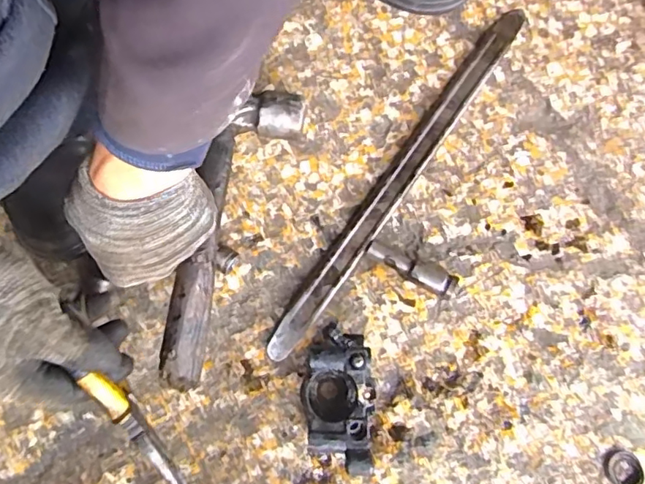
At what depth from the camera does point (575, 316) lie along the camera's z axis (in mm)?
456

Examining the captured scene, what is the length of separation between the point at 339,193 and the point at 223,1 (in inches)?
9.88

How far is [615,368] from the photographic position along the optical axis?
0.447m

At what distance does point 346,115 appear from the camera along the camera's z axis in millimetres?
488

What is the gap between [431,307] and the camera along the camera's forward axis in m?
0.453

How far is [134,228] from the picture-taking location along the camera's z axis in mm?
353

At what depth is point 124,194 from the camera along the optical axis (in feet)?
1.098

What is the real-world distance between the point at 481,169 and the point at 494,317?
0.133 meters

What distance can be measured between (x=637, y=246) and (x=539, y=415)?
174 millimetres

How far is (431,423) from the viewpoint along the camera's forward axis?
1.421ft

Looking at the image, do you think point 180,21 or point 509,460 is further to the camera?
point 509,460

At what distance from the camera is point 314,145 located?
480 mm

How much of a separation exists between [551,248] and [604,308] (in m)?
0.067

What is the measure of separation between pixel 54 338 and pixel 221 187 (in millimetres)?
177

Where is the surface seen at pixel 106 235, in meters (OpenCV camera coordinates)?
(-0.144, -0.004, 0.352)

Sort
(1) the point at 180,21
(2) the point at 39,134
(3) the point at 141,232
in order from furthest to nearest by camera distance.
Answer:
(3) the point at 141,232 → (2) the point at 39,134 → (1) the point at 180,21

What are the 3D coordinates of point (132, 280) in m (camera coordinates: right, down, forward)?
(-0.135, 0.027, 0.376)

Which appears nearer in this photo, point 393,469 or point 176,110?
point 176,110

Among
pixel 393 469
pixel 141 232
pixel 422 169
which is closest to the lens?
pixel 141 232

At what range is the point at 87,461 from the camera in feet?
1.384

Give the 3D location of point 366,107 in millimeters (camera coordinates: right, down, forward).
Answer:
(40, -124, 489)

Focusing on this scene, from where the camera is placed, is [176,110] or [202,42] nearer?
[202,42]

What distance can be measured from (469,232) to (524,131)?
0.110 m
